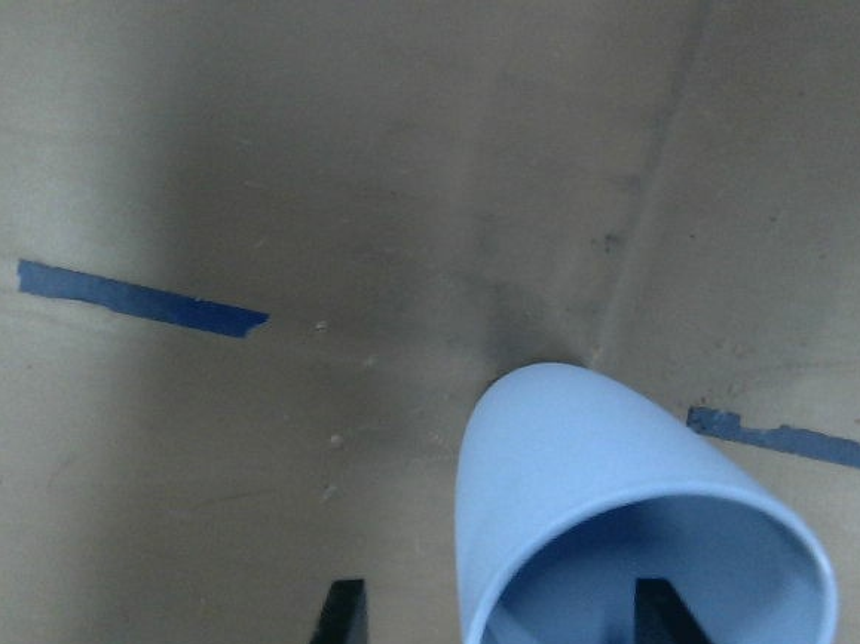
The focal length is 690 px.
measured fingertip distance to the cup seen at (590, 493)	4.7 centimeters.
